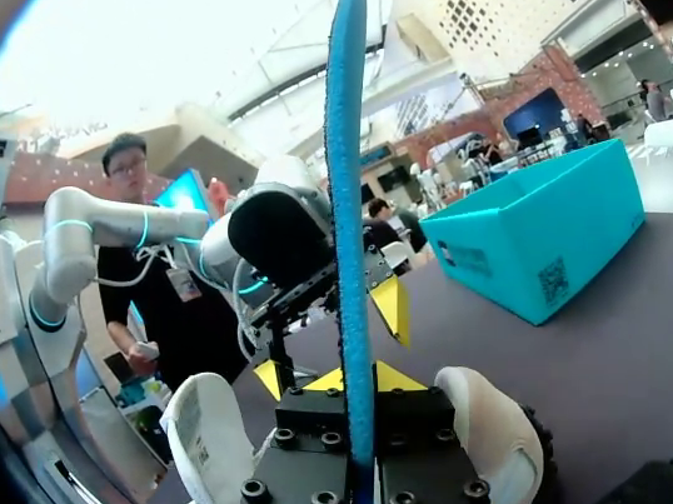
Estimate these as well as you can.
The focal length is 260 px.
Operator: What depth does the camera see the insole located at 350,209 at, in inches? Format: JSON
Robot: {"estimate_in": 2.6}
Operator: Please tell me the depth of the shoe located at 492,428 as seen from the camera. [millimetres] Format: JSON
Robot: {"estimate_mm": 68}
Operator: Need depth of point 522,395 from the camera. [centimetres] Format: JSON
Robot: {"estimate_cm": 15.8}
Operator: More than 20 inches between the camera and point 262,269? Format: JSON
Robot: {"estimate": false}
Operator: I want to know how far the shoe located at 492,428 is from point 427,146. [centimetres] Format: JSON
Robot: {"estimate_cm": 706.4}
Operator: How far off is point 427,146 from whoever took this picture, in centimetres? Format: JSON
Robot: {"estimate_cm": 615.2}
